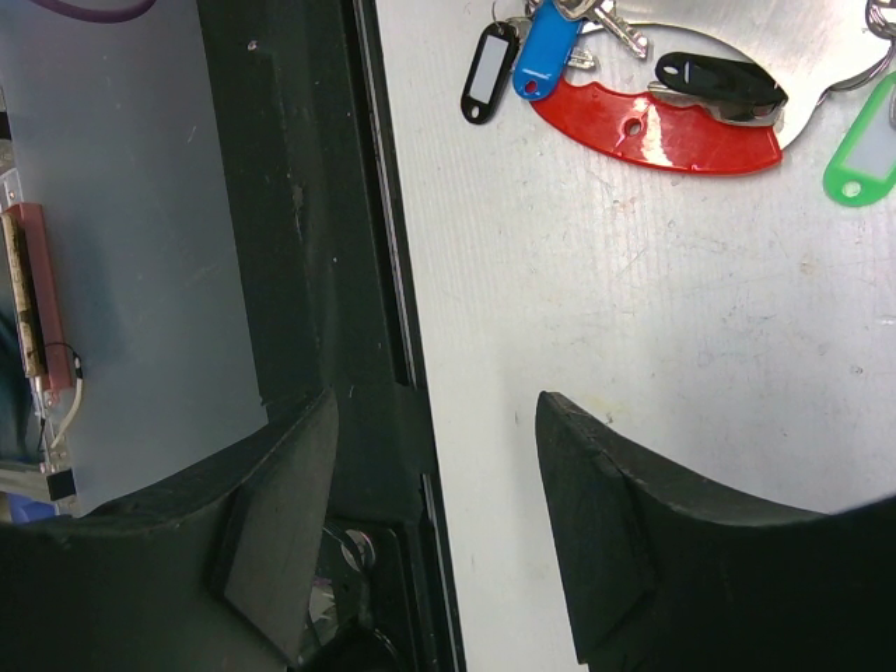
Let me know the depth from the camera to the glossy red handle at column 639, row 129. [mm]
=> 240 millimeters.
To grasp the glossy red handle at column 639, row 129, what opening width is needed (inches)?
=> 1.0 inches.
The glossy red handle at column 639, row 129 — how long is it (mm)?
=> 106 millimeters.
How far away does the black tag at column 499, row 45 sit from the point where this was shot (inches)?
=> 10.7 inches.
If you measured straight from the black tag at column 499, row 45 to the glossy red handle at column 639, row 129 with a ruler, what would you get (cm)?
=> 8.5 centimeters.
